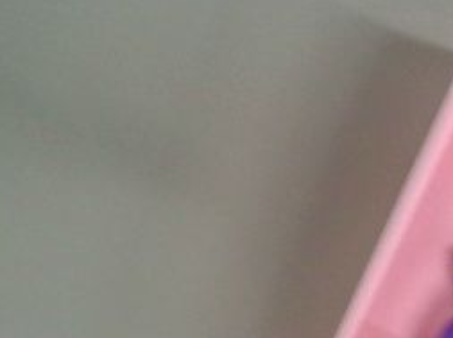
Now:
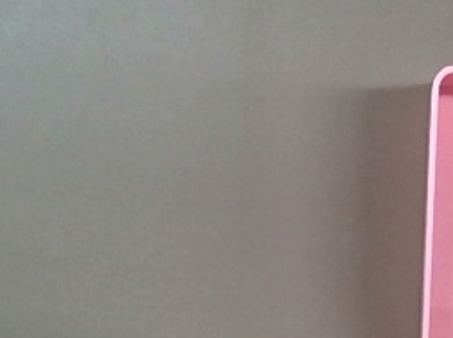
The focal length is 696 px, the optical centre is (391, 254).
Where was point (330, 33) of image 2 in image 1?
out of view
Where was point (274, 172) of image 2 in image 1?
[238, 84]
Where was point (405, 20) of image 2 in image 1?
out of view
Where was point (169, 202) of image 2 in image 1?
[94, 67]
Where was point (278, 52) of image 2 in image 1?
out of view
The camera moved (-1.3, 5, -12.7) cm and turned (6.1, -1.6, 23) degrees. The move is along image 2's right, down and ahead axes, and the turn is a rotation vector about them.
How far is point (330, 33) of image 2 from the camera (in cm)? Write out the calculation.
Match in image 1: out of view, so can't triangulate
Estimated depth ≈ 54.6 cm
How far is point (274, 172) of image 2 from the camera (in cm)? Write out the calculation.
Match in image 1: (238, 84)
Lens distortion: small
Without the rotation = (238, 84) rotated by (-6.1, 1.6, -23) degrees = (221, 227)
Shift in y = 227 − 172 = 55 px
Pixels from centre = 227 − 254 = -27 px
Depth = (focal length × move down − pixels from centre × move ahead) ÷ shift = (696 × 5 − (-27) × (-12.7)) ÷ 55 = (3480 − 342.9) ÷ 55 = 3137.1 ÷ 55 = 57.0 cm
